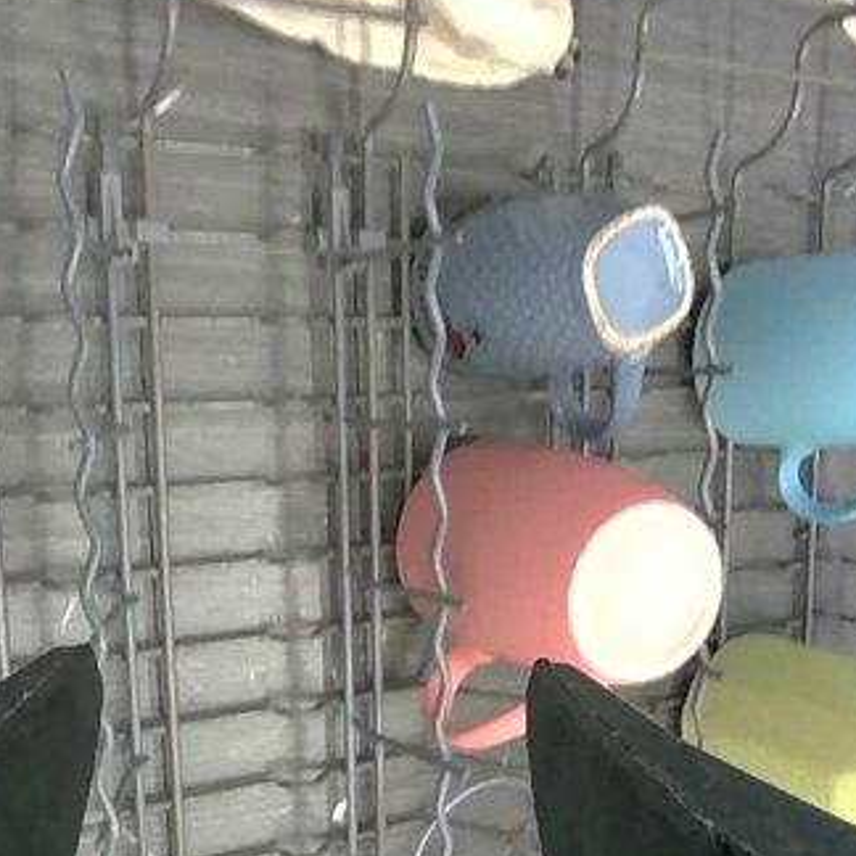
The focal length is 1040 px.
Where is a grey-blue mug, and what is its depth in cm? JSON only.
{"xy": [564, 289], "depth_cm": 32.4}
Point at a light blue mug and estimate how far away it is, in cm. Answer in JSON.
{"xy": [844, 347], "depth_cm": 39.2}
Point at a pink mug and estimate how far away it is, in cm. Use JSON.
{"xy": [579, 566], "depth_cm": 31.0}
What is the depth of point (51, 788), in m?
0.12
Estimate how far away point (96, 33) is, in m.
0.34
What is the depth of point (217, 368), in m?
0.37
